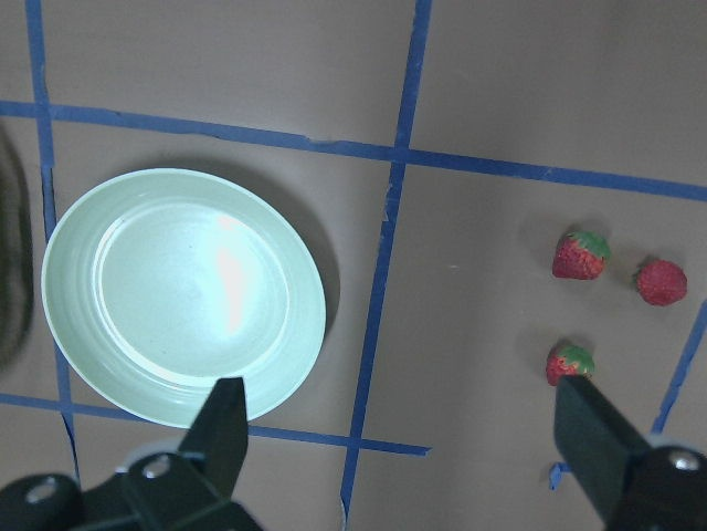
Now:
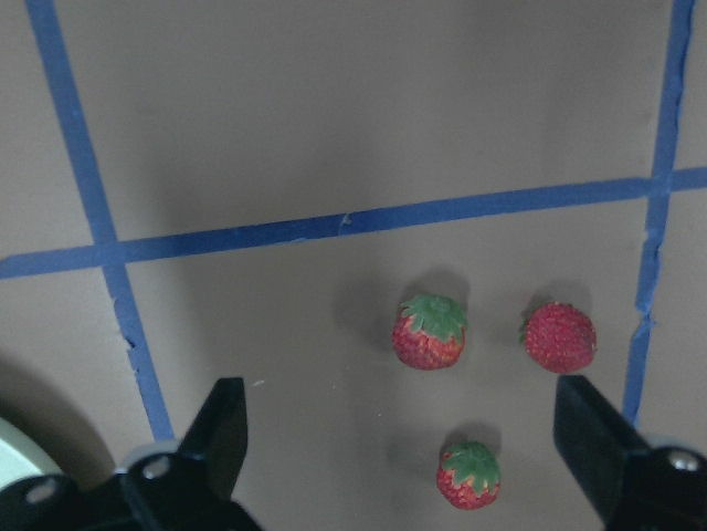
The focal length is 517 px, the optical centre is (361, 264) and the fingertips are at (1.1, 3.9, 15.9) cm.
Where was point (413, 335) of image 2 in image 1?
[578, 250]
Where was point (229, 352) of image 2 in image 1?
[443, 240]
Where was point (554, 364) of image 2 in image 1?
[657, 295]
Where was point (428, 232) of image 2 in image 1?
[596, 192]
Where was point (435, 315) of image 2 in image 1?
[595, 241]
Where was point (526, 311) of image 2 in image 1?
[640, 264]
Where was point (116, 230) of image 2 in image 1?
[410, 141]
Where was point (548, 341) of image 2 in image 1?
[657, 279]
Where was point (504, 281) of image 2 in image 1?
[633, 238]
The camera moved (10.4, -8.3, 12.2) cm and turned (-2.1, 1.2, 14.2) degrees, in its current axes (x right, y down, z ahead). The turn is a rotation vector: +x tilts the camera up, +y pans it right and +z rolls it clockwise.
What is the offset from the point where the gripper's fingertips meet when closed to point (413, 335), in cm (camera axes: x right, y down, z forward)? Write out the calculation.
In image 1: (578, 250)
Lens distortion: small
Without the rotation = (578, 250) rotated by (2.1, -1.2, -14.2) degrees = (554, 180)
Parallax in y = 180 - 335 = -155 px
Pixels from centre = 180 - 264 = -84 px
Depth = (focal length * move down - pixels from centre * move ahead) / parallax = (517 * (-8.3) - (-84) * 12.2) / (-155) = (-4291.1 - (-1024.8)) / (-155) = -3266.3 / (-155) = 21.1 cm
Right of the camera = (x - centre x) * depth / focal length = (413 - 361) * 21.1 / 517 = 2.1 cm
Down from the camera = (y - centre y) * depth / focal length = (335 - 264) * 21.1 / 517 = 2.9 cm
From the fingertips = (right, down, depth) - fingertips = (2.1, 2.9, 21.1) - (1.1, 3.9, 15.9) = (1.0, -1.0, 5.2) cm
Between the fingers? no
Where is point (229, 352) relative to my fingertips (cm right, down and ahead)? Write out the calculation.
In image 1: (443, 240)
Lens distortion: small
Without the rotation = (443, 240) rotated by (2.1, -1.2, -14.2) degrees = (422, 203)
Parallax in x = 422 - 229 = 193 px
Pixels from centre = 422 - 361 = 61 px
Depth = (focal length * move right - pixels from centre * move ahead) / parallax = (517 * 10.4 - 61 * 12.2) / 193 = (5376.8 - 744.2) / 193 = 4632.6 / 193 = 24.0 cm
Right of the camera = (x - centre x) * depth / focal length = (229 - 361) * 24.0 / 517 = -6.1 cm
Down from the camera = (y - centre y) * depth / focal length = (352 - 264) * 24.0 / 517 = 4.1 cm
From the fingertips = (right, down, depth) - fingertips = (-6.1, 4.1, 24.0) - (1.1, 3.9, 15.9) = (-7.2, 0.2, 8.1) cm
Between the fingers? no
